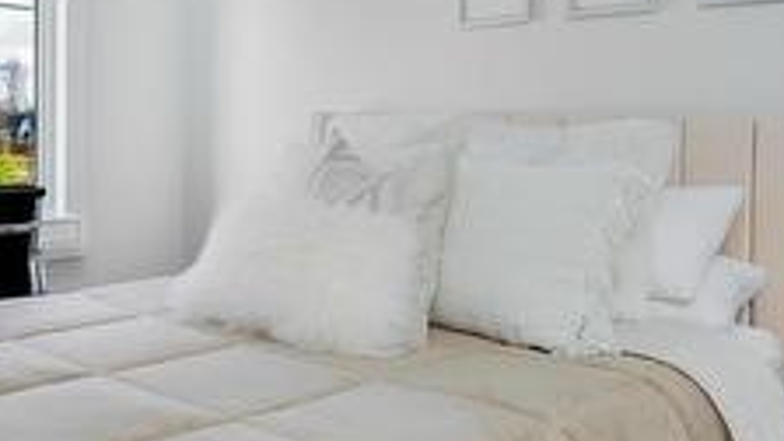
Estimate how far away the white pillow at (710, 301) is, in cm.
208.2
